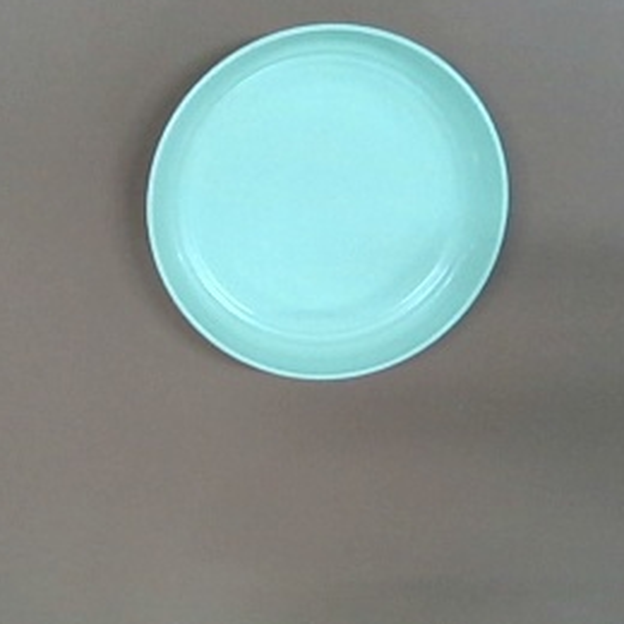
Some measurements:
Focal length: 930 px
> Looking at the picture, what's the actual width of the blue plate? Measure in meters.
0.197 m.
